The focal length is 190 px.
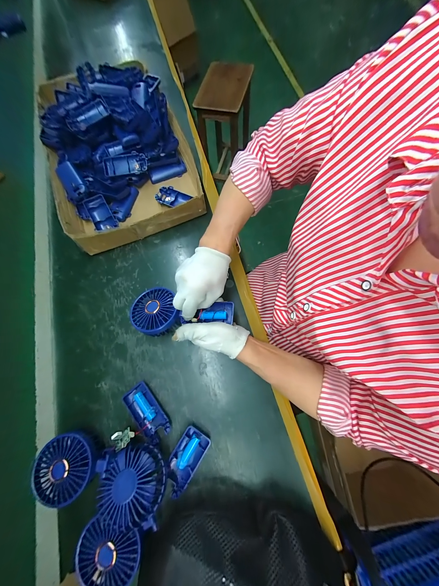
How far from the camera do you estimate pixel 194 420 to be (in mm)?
338

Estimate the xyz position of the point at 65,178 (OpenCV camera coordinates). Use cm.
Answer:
(-34.3, -25.5, 43.1)

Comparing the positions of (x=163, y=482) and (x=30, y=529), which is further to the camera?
(x=30, y=529)

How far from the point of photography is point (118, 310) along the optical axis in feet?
1.310

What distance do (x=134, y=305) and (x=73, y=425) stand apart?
8.92 inches

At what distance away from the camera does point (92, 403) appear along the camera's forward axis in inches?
13.65

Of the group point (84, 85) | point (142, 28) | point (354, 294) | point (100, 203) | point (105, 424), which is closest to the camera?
point (354, 294)

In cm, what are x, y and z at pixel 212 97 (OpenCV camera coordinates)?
(-3.6, -93.1, 92.0)

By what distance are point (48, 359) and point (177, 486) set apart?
1.071ft

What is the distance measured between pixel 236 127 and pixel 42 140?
87.5 centimetres

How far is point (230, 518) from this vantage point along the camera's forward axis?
0.882 ft

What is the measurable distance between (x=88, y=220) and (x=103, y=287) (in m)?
0.165

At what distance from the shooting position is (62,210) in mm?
408

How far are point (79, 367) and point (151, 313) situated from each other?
18.0cm

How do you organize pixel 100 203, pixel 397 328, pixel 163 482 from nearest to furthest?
pixel 397 328
pixel 163 482
pixel 100 203

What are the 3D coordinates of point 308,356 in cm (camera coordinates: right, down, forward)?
(16.1, 11.5, 34.9)

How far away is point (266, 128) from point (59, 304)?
0.504 metres

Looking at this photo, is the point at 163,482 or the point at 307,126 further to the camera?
the point at 163,482

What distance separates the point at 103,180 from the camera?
449 millimetres

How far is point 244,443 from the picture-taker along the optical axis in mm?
326

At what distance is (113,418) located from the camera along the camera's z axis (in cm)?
33.9

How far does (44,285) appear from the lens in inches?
16.48

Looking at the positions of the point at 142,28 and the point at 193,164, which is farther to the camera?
the point at 142,28
